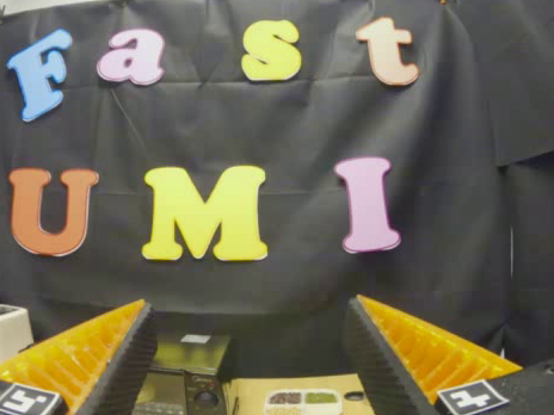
From where the camera stands, is pixel (245, 26) or pixel (508, 153) closer? pixel (508, 153)
depth of pixel (511, 29)
I need it in millimeters. A rough figure will do. Just the number. 928
Depth estimate for pixel (7, 79), please. I need it in millimeters. A rough figure will do. Just the number. 1084
Is pixel (183, 240) in excess of 660 millimetres from the lens? (Y/N) Y.
